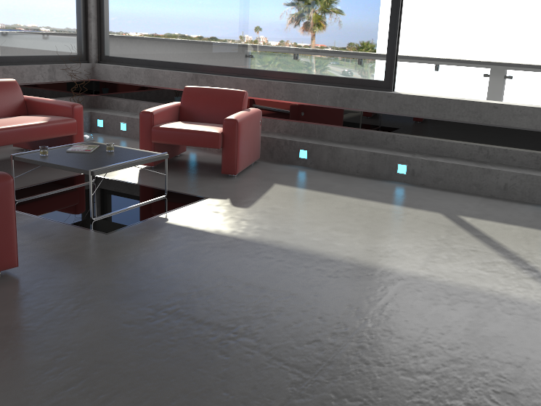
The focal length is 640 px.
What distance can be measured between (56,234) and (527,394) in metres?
3.57

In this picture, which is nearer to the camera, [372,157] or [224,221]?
[224,221]

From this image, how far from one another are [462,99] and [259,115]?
7.80 feet

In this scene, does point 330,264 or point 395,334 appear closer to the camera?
point 395,334

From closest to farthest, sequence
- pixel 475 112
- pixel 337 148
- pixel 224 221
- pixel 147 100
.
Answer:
pixel 224 221 → pixel 475 112 → pixel 337 148 → pixel 147 100

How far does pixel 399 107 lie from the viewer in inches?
300

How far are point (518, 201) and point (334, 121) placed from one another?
2.44m

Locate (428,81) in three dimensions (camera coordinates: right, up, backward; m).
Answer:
(2.42, 1.86, -9.82)

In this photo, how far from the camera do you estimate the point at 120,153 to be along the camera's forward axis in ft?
19.9

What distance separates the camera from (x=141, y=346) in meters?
3.40

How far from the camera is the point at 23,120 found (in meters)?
7.00

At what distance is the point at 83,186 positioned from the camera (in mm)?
6514

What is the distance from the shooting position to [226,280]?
4.31 metres

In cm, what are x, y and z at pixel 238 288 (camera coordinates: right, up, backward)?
(-21, -56, -419)

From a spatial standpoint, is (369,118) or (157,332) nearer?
(157,332)

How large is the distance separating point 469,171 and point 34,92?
5.88 meters

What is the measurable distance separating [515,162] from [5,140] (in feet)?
17.9

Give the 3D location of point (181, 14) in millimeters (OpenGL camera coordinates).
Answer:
(-1246, 2658, -9052)

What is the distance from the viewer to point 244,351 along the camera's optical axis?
3.39 meters

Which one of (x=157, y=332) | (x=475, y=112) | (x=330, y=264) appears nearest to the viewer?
(x=157, y=332)

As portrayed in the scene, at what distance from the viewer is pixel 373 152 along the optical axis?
749 cm

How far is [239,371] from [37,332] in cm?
115

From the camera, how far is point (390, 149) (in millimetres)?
7723
